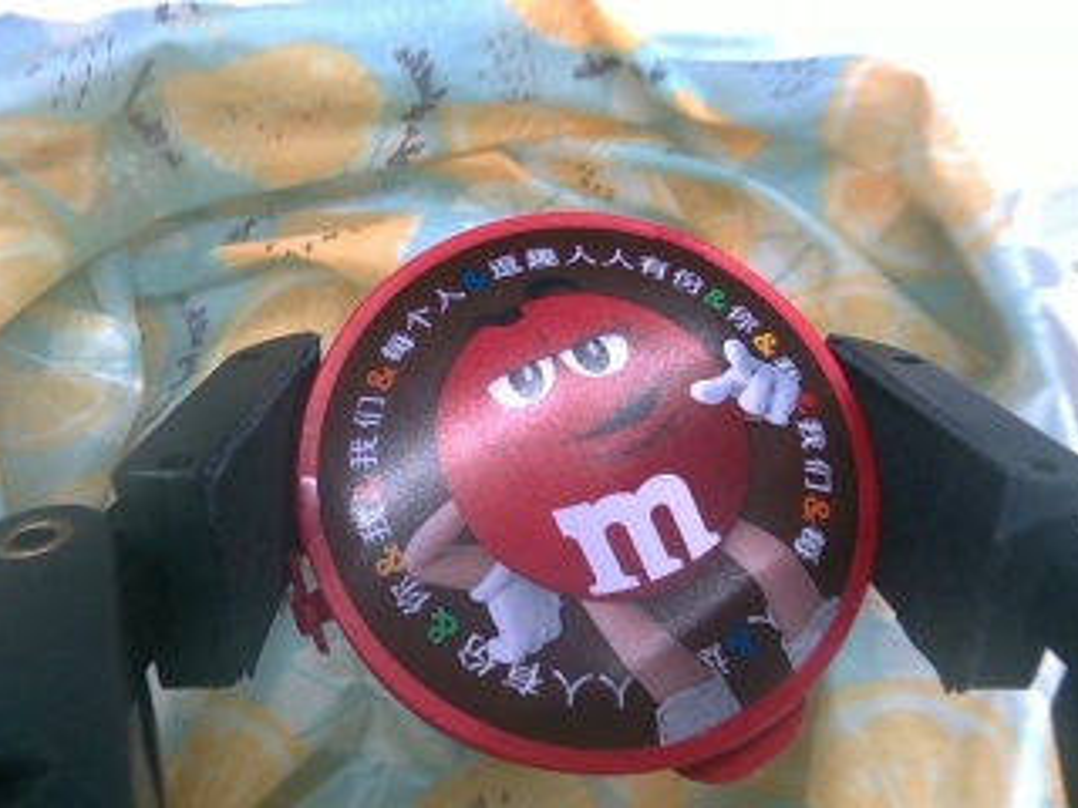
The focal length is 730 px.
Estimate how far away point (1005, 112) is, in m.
0.250
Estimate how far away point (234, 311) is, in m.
0.180
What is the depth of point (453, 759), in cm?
13.5
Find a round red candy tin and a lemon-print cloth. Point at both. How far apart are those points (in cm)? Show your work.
Round red candy tin: at (591, 479), depth ≈ 8.0 cm
Lemon-print cloth: at (119, 193), depth ≈ 15.7 cm
Difference in the image plane ≈ 10.9 cm
Depth difference = 15.7 - 8.0 = 7.7 cm
Total distance = sqrt(difference in the image plane^2 + depth difference^2) = sqrt(10.9^2 + 7.7^2) = 13.3 cm
